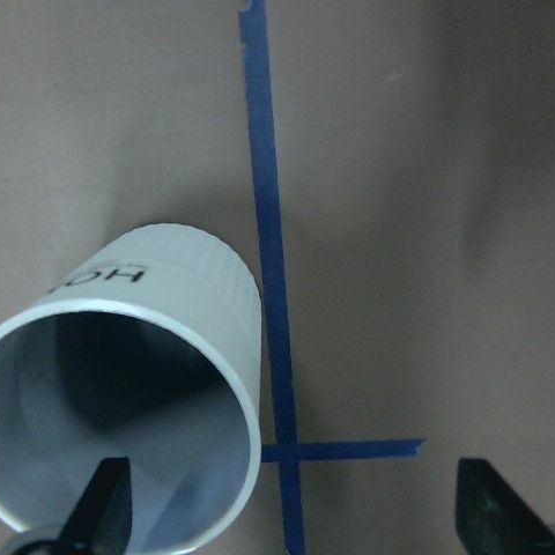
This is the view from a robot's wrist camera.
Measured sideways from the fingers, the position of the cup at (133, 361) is 6.5 cm to the left.
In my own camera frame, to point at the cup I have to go up.
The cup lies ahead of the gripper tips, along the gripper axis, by 8.3 cm.
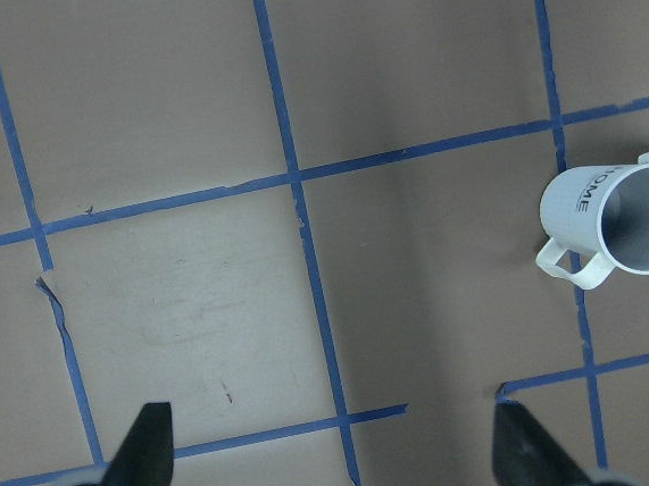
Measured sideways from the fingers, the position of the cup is 21.4 cm to the right.
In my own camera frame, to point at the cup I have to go up.
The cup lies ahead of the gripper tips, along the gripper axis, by 24.1 cm.
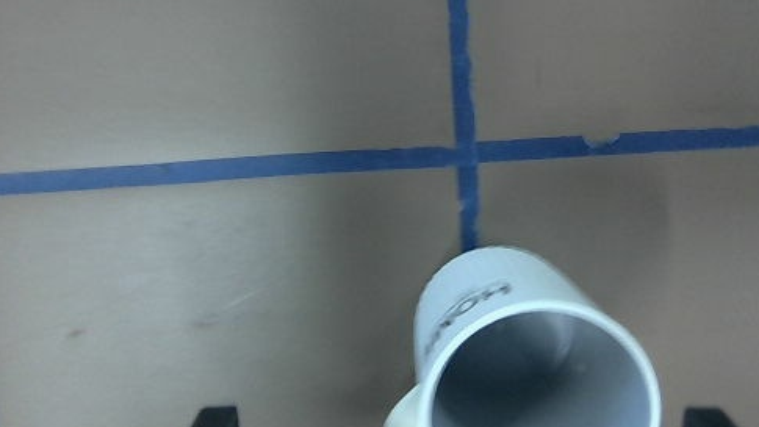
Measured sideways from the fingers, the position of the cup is 6.1 cm to the right.
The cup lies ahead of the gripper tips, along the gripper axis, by 14.9 cm.
